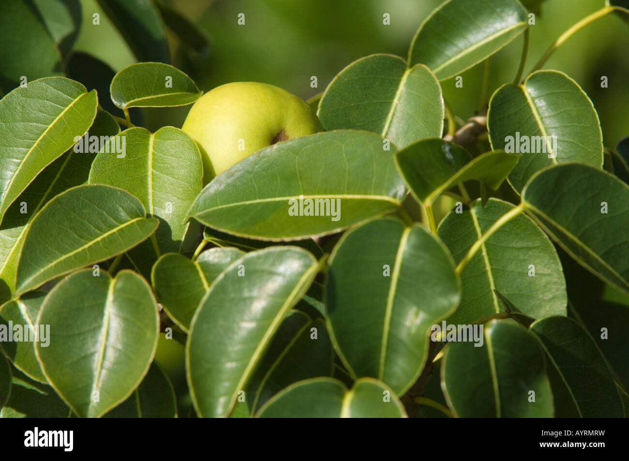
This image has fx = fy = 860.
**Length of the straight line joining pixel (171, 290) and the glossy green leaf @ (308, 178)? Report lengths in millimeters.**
About 43 millimeters

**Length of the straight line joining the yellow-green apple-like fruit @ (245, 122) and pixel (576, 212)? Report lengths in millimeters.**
About 93 millimeters

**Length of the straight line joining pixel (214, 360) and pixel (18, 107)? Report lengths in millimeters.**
About 97 millimeters

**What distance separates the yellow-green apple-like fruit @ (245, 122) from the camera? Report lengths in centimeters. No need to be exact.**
About 24 centimeters

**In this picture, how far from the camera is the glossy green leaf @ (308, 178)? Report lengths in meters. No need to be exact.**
About 0.21 meters

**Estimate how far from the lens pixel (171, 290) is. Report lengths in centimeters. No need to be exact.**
About 21 centimeters

